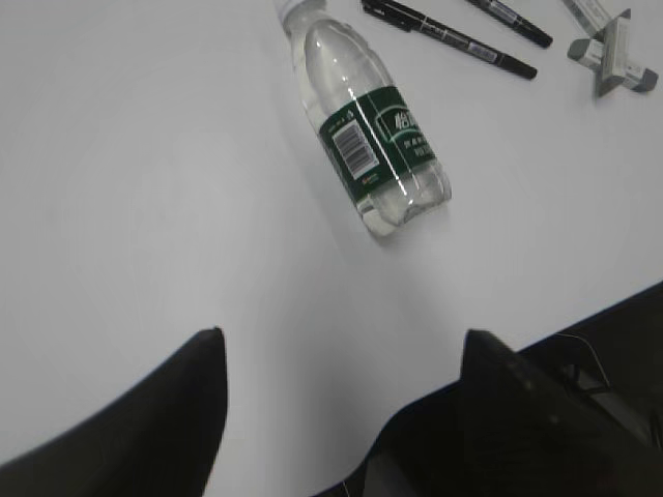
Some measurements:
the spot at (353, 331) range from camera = 34.0 centimetres
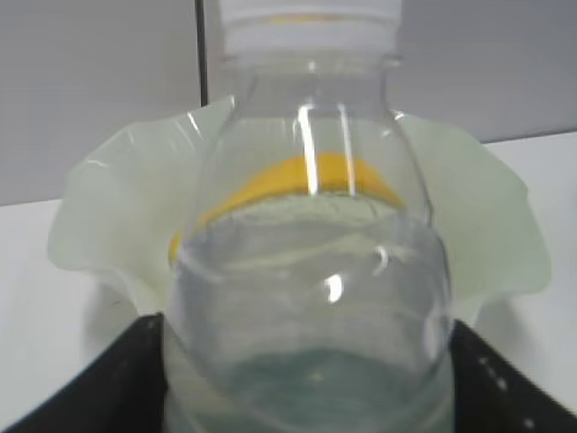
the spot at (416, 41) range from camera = 38.3 centimetres
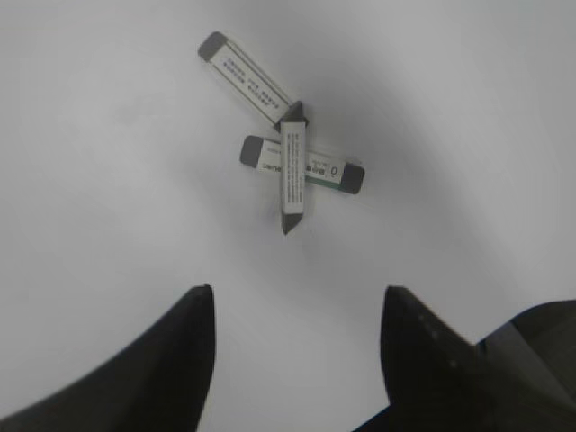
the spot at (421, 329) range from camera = 9.3 centimetres
